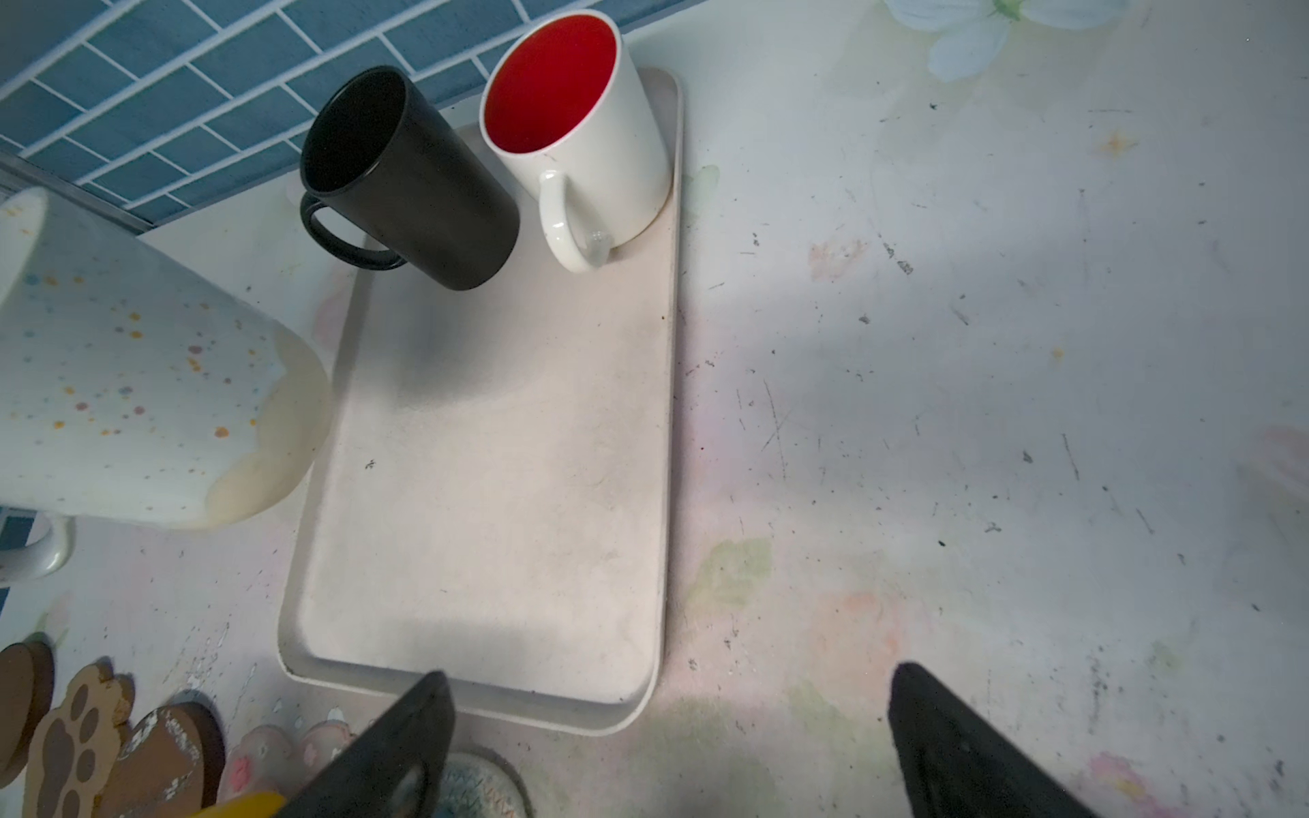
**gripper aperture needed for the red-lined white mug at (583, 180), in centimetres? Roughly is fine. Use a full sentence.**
To fit around the red-lined white mug at (583, 180), the fingers should spread 8 cm.

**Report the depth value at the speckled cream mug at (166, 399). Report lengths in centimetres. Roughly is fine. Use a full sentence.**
Relative to the camera, the speckled cream mug at (166, 399) sits at a depth of 15 cm.

